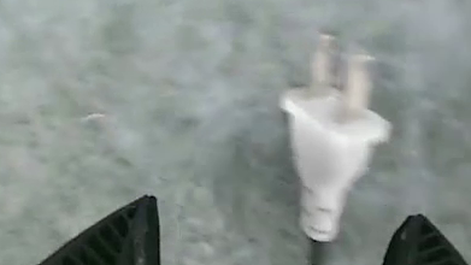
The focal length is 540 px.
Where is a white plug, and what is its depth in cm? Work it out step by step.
Position in the image: (336, 131)
Opposite edges: (289, 120), (368, 162)
Apparent span = sqrt((368 - 289)**2 + (162 - 120)**2) = 89 px
Actual span ~ 2.5 cm
Depth = focal length * actual span / apparent span = 540 * 2.5 / 89 = 15.2 cm
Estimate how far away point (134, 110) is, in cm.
14.1
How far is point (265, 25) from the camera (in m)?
0.132
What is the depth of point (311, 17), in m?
0.131
